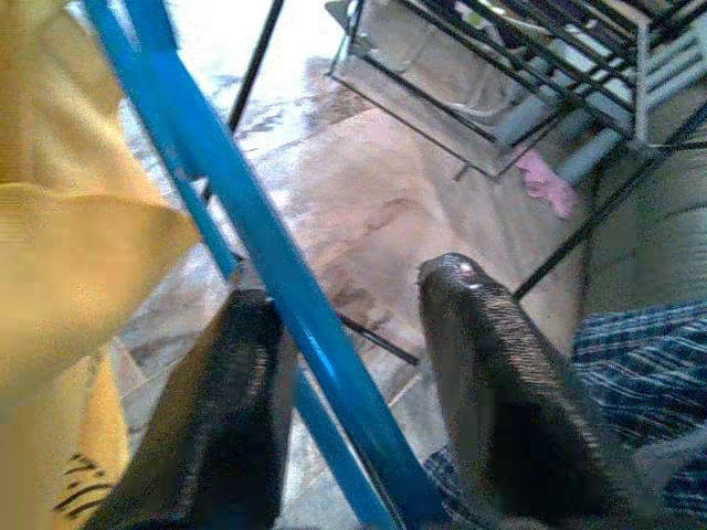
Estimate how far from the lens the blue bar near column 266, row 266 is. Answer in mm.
78 mm.

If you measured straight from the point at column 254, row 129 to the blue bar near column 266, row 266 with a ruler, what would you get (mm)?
1018 mm.

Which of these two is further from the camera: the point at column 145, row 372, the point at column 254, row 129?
The point at column 254, row 129.

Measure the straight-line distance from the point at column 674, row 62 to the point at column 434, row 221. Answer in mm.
750 mm.

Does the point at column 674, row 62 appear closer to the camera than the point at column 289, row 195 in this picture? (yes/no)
No.

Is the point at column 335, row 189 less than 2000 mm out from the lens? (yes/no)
Yes.

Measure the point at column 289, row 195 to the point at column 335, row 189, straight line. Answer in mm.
112 mm.

